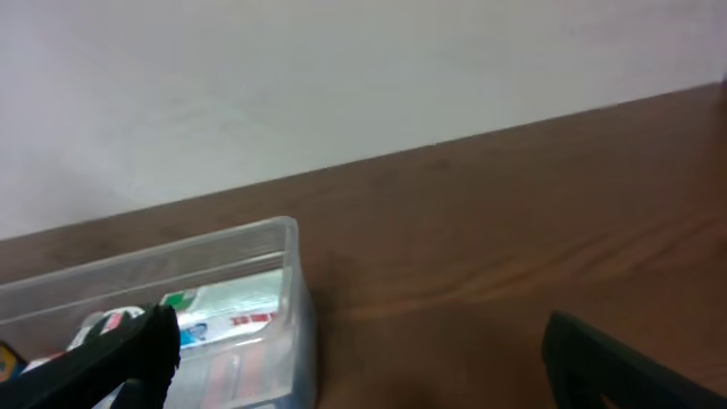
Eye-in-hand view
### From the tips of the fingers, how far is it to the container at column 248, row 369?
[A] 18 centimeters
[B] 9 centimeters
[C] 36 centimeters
[A]

